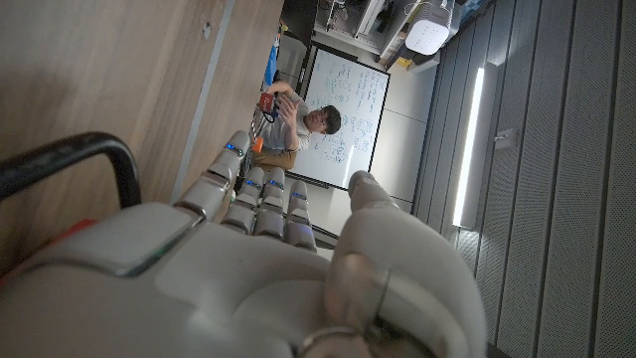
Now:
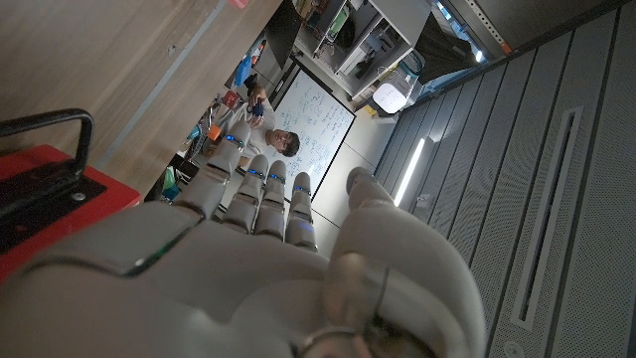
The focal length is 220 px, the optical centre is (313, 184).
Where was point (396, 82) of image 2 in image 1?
[430, 14]
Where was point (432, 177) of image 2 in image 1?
[508, 108]
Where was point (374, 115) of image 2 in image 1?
[409, 66]
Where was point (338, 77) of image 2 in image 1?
[359, 40]
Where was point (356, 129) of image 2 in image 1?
[393, 89]
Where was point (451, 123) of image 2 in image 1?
[515, 35]
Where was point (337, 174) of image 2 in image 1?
[386, 143]
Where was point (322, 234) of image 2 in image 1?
hidden
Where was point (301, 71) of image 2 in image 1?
[319, 50]
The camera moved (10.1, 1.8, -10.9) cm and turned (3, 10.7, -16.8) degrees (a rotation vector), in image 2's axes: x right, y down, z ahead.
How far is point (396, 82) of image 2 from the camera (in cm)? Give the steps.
Same point in image 1: (430, 14)
Lens distortion: small, but non-square pixels can throw off triangulation
Depth ≈ 200.5 cm
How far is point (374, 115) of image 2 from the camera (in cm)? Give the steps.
Same point in image 1: (409, 66)
Lens distortion: small, but non-square pixels can throw off triangulation
Depth ≈ 265.2 cm
